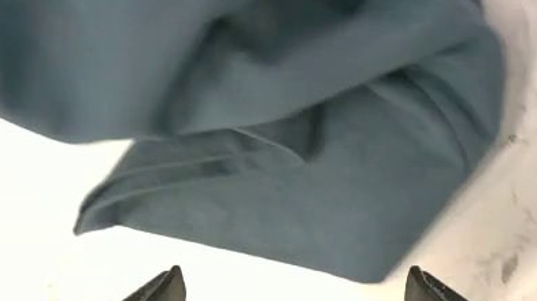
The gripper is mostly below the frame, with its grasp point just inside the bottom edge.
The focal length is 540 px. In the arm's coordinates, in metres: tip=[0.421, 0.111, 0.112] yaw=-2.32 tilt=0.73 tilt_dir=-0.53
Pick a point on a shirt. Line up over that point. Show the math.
Shirt: pixel (277, 62)
Going straight down, the gripper lands at: (335, 223)
Gap right in the picture ≈ -0.017 m
Gap up in the picture ≈ 0.067 m
Picture right, in the arm's axes = (cos(yaw), sin(yaw)) = (cos(-2.32), sin(-2.32)) = (-0.681, -0.732)
Picture up, in the arm's axes = (-sin(yaw), cos(yaw)) = (0.732, -0.681)
Move = gap right · picture right + gap up · picture up = -0.017 · (-0.681, -0.732) + 0.067 · (0.732, -0.681) = (0.061, -0.033) m
Target = tip + move = (0.421, 0.111) + (0.061, -0.033) = (0.482, 0.078) m
Length of the move = √(0.061² + (-0.033)²) = 0.069 m
Lined up before moving (within 0.02 m)? 0.069 ≥ 0.02, so no
